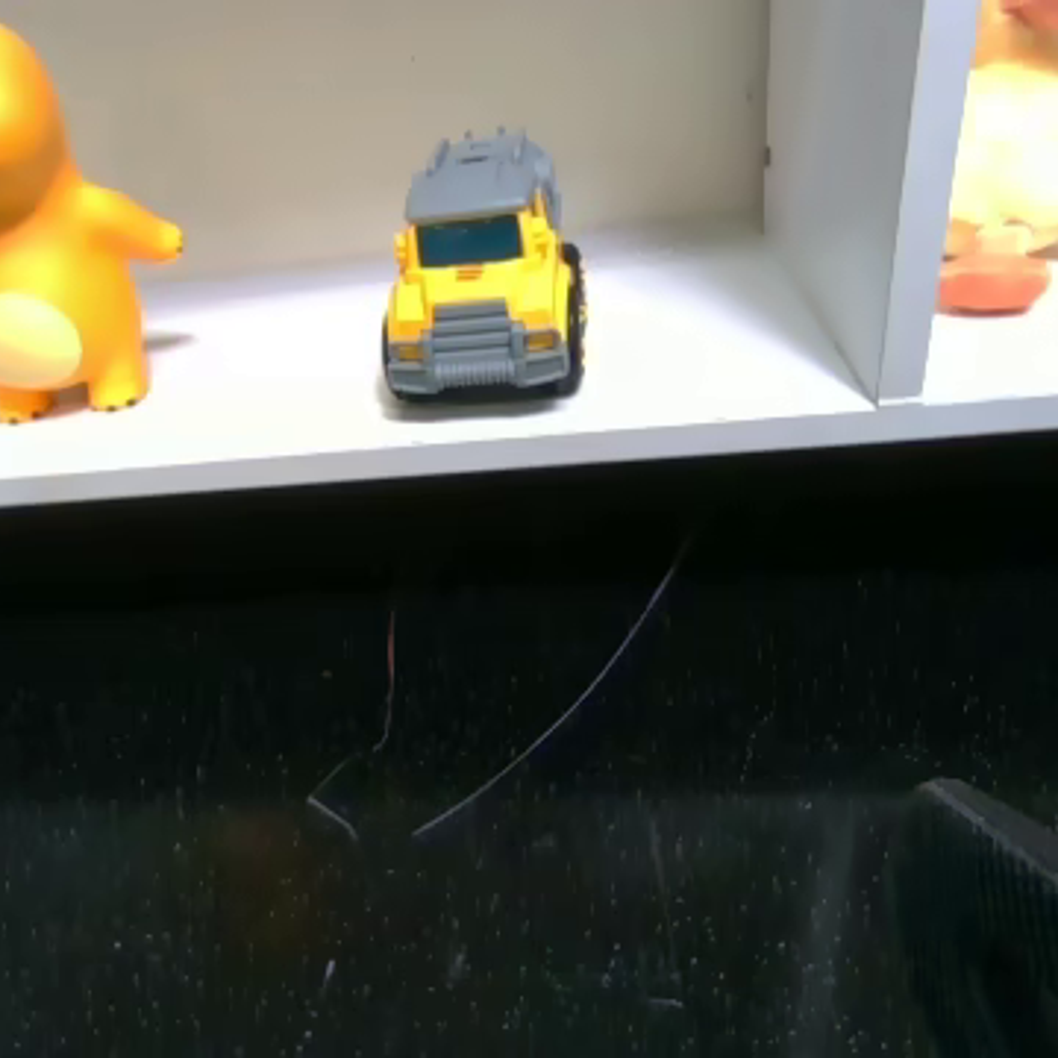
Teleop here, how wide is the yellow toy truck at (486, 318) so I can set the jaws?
58mm
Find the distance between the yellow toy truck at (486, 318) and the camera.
284mm
